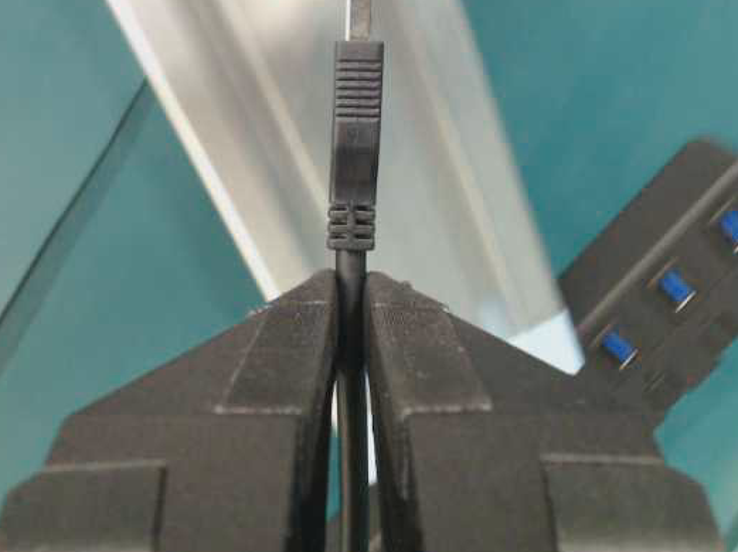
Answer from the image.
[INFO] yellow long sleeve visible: No.
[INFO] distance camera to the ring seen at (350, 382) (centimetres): No ring visible.
[INFO] closer to camera (the silver rail seen at (318, 44) vs the spot at pixel (217, 549)): spot at pixel (217, 549)
[INFO] the spot at pixel (101, 61) observed depth (centimetres): 19
[INFO] distance from camera to the spot at pixel (309, 77) (centimetres): 20
